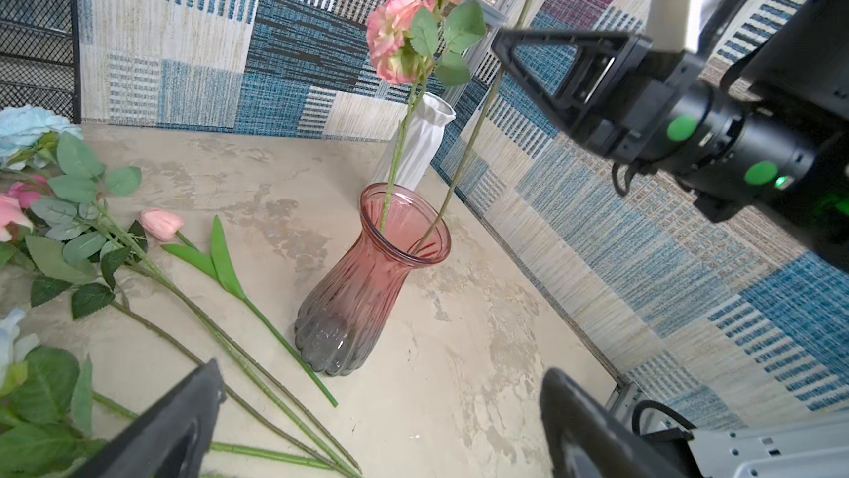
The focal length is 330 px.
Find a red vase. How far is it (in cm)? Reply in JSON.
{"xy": [347, 307], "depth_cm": 35.1}
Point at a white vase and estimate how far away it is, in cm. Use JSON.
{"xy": [433, 115], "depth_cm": 52.5}
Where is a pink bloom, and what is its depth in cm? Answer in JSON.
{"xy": [160, 222], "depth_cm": 40.7}
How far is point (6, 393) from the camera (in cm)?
23.2
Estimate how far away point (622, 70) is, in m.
0.211
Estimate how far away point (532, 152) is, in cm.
79.8
